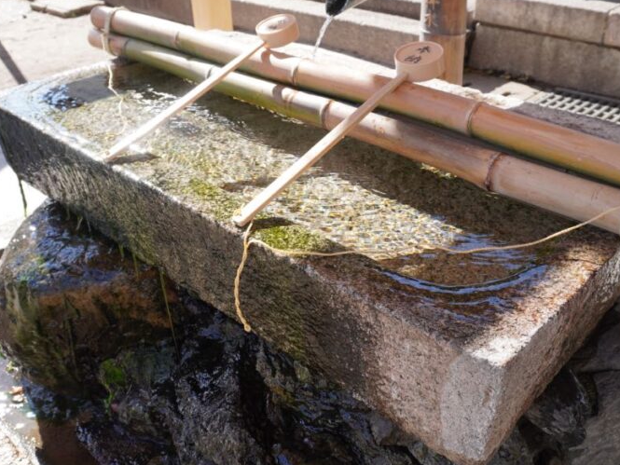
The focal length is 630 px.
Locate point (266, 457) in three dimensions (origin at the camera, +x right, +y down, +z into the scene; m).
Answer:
(-0.16, 0.81, 2.29)

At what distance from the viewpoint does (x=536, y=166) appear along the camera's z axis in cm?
187

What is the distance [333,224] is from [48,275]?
149cm

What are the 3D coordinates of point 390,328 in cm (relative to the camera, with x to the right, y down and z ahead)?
(20, 24, 161)

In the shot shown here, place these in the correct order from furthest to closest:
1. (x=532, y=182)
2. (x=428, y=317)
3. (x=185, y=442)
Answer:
(x=185, y=442), (x=532, y=182), (x=428, y=317)

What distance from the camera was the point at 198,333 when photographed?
9.01 feet

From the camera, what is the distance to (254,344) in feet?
8.31

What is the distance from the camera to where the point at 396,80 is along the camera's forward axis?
2135mm

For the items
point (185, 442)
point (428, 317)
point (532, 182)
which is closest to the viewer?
point (428, 317)

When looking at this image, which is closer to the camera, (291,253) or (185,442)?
(291,253)

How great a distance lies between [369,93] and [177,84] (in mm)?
1175

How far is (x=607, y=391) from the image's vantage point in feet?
6.89

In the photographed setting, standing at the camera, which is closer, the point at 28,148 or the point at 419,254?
the point at 419,254

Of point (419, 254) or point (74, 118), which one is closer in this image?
point (419, 254)

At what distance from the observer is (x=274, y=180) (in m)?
2.16

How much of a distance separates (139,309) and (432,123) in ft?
4.96

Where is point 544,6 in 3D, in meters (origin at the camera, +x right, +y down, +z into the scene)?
(1.78, -1.72, 4.78)

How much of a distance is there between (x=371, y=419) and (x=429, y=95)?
1.10m

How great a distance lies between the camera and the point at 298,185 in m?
2.14

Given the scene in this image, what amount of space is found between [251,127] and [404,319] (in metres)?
1.30

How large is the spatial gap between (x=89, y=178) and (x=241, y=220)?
947 mm

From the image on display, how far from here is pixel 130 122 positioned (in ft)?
8.74

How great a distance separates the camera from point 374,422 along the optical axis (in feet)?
6.89
